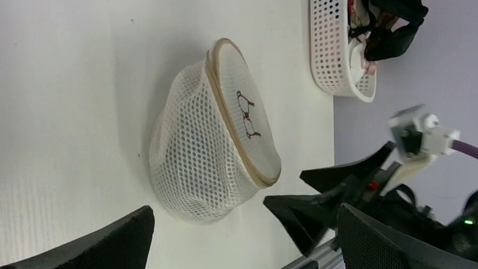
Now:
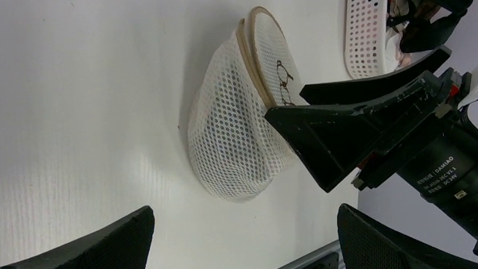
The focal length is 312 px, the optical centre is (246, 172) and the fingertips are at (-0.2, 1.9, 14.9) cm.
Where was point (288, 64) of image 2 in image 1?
[249, 91]
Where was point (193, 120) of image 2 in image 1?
[155, 149]
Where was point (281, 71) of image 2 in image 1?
[242, 102]
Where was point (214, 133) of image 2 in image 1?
[177, 165]
